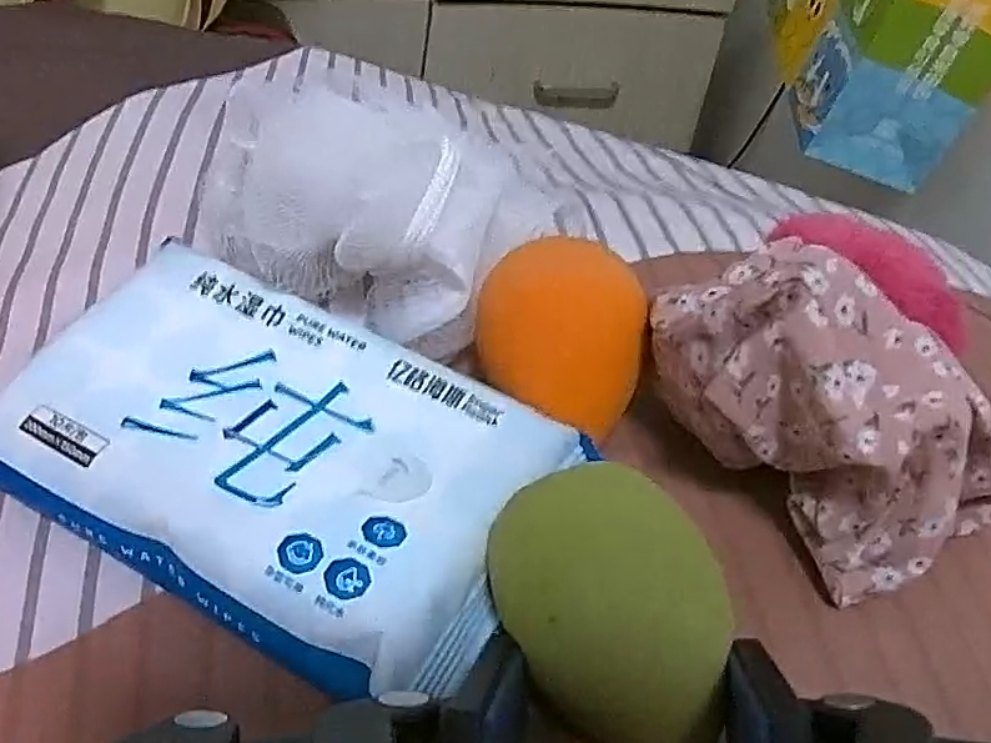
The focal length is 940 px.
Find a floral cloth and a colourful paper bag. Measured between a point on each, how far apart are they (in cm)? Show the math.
Floral cloth: at (839, 410), depth ≈ 17.1 cm
Colourful paper bag: at (908, 35), depth ≈ 56.7 cm
Offset in the image plane ≈ 31.1 cm
Depth offset = 56.7 - 17.1 = 39.6 cm
Total distance = sqrt(offset in the image plane^2 + depth offset^2) = sqrt(31.1^2 + 39.6^2) = 50.4 cm
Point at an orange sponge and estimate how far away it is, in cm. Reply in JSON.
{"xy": [564, 335], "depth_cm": 19.9}
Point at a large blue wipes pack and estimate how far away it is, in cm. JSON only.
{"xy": [258, 466], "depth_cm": 16.6}
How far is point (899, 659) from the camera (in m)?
0.195
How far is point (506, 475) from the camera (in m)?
0.180
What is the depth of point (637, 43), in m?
0.962
